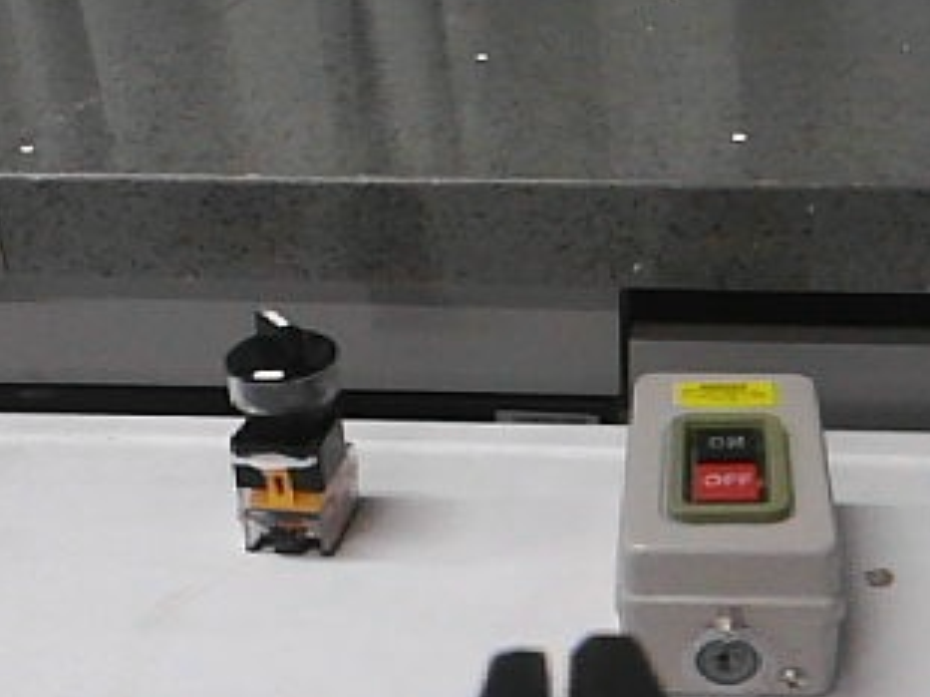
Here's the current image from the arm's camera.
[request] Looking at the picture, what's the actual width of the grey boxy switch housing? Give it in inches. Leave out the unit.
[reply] 2.2
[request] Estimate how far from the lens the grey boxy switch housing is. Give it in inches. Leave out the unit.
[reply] 14.9
